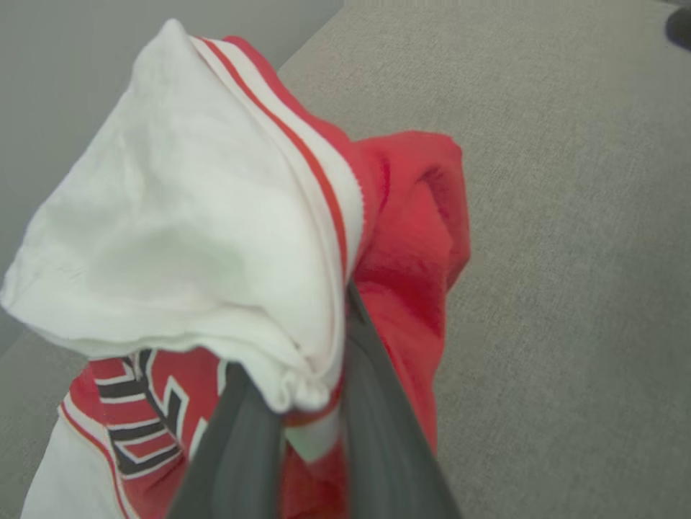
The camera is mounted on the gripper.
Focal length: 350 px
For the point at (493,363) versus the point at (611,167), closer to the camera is the point at (493,363).
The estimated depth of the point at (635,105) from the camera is 12.4 inches.
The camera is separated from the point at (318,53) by 15.2 inches.
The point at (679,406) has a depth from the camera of 8.2 inches.
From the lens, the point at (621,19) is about 15.0 inches away.
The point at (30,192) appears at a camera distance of 14.4 inches.
